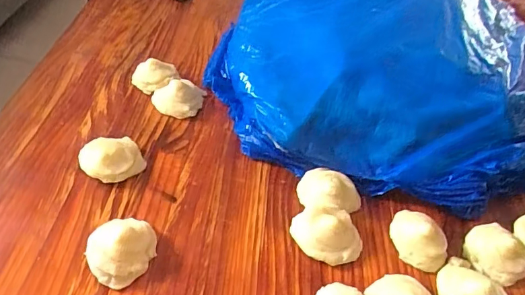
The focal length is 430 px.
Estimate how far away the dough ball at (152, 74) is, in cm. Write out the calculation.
Endpoints: (133, 85), (172, 63)
Physical size ≈ 7.6 cm
Apparent size = √((172 − 133)² + (85 − 63)²) = 45 px
Depth = focal length × physical size ÷ apparent size = 430 × 7.6 ÷ 45 = 72.6 cm
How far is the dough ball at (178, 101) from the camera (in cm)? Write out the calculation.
Endpoints: (150, 98), (204, 98)
Physical size ≈ 8.9 cm
Apparent size = 204 − 150 = 54 px
Depth = focal length × physical size ÷ apparent size = 430 × 8.9 ÷ 54 = 70.9 cm
